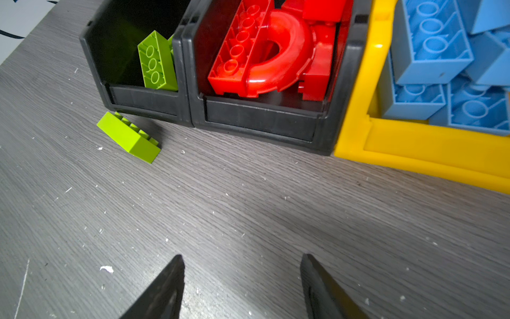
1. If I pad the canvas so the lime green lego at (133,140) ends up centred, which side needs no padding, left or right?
right
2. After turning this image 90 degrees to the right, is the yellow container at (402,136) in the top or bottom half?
bottom
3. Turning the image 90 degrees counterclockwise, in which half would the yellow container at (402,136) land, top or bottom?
top
